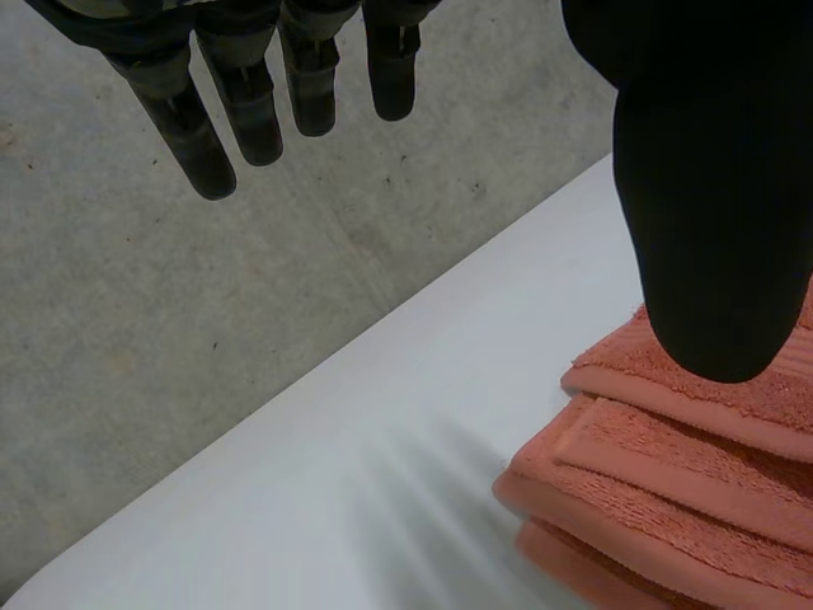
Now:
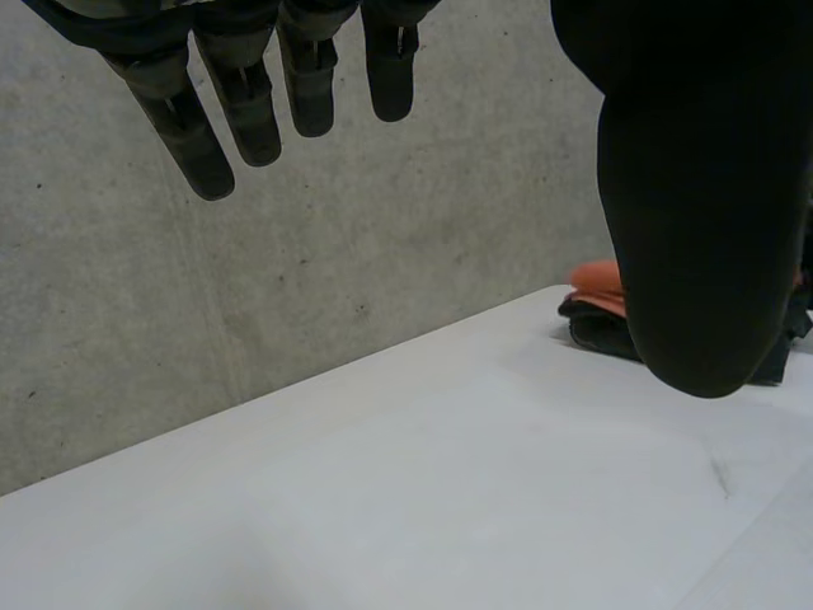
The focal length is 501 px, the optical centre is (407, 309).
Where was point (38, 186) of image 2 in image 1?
[154, 162]
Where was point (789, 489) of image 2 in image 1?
out of view
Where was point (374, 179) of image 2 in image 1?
[446, 47]
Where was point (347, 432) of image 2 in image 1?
[496, 295]
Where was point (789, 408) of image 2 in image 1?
out of view
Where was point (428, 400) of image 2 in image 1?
[573, 242]
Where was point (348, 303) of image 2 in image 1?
[462, 185]
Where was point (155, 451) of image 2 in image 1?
[329, 369]
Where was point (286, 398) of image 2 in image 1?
[430, 293]
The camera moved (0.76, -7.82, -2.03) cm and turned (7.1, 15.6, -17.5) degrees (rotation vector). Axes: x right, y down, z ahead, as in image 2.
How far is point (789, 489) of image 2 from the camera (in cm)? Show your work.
In image 1: out of view, so can't triangulate
Depth by eye ~ 35.8 cm
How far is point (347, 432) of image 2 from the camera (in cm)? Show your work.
In image 1: (496, 295)
Lens distortion: small
With the camera's turn undone = (496, 295) rotated by (-7.1, -15.6, 17.5) degrees = (351, 363)
Disparity in y = 363 - 432 = -69 px
Pixels from centre = 363 - 309 = 54 px
Depth = (focal length * move down - pixels from centre * move ahead) / disparity = (501 * (-7.82) - 54 * (-2.03)) / (-69) = (-3917.82 - (-109.62)) / (-69) = -3808.2 / (-69) = 55.2 cm
